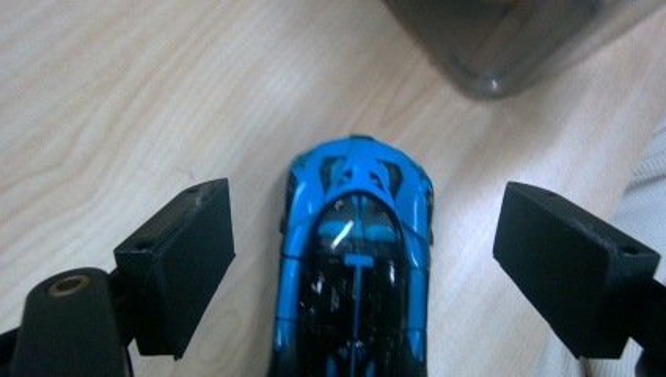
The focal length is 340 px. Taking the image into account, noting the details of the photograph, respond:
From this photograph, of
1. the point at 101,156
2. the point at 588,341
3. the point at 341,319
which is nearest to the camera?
the point at 588,341

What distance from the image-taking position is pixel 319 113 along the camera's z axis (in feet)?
0.618

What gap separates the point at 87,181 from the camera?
17.4 centimetres

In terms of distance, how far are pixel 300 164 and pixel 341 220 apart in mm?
33

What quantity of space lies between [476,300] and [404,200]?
0.210 feet

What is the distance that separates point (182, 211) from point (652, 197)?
0.312 m

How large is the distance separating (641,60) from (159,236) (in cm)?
27.5

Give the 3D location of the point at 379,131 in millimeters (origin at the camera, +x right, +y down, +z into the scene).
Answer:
(25, -32, 187)

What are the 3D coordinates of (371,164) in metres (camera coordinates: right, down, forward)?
(0.018, -0.011, 0.157)

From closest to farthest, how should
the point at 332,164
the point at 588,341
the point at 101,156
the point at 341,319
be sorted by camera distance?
the point at 588,341 < the point at 341,319 < the point at 332,164 < the point at 101,156

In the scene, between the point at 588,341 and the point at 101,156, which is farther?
the point at 101,156

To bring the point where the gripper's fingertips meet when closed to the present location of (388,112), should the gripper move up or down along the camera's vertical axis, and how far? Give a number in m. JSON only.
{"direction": "up", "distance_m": 0.050}

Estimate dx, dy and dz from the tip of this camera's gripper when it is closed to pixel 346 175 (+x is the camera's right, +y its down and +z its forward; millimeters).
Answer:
(-4, -14, 41)

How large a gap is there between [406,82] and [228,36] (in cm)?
10.7

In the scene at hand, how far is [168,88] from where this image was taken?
18.9 cm

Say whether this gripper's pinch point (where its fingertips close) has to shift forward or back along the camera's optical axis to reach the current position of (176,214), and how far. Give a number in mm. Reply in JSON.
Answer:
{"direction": "back", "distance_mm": 33}

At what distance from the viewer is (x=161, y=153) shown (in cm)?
17.9

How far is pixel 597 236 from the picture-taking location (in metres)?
0.067

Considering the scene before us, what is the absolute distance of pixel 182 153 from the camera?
0.179m

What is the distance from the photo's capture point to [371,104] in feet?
0.627

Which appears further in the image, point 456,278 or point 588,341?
point 456,278

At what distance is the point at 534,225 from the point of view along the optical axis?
83mm

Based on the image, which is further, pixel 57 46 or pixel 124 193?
pixel 57 46

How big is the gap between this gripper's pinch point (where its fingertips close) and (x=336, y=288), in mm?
38

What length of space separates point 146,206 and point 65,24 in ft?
0.412

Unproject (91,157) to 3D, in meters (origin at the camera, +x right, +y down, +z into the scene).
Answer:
(-0.126, -0.016, 0.177)

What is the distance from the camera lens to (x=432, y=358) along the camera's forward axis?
6.17 inches
